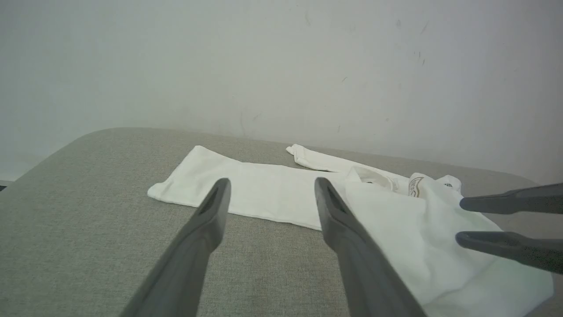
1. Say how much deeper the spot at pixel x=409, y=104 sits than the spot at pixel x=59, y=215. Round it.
The depth of the spot at pixel x=409, y=104 exceeds that of the spot at pixel x=59, y=215 by 35 centimeters.
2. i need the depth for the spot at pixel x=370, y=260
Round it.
The camera sees the spot at pixel x=370, y=260 at a depth of 6 centimeters.
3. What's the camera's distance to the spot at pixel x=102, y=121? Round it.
The estimated depth of the spot at pixel x=102, y=121 from the camera is 56 centimeters.
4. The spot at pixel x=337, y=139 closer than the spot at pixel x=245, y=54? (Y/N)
N
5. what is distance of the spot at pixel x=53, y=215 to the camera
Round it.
The spot at pixel x=53, y=215 is at a depth of 22 centimeters.
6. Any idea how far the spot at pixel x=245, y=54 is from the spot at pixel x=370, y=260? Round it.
The distance of the spot at pixel x=245, y=54 from the spot at pixel x=370, y=260 is about 51 centimeters.
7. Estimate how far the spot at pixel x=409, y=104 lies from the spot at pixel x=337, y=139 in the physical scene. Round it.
The estimated distance from the spot at pixel x=409, y=104 to the spot at pixel x=337, y=139 is 21 centimeters.
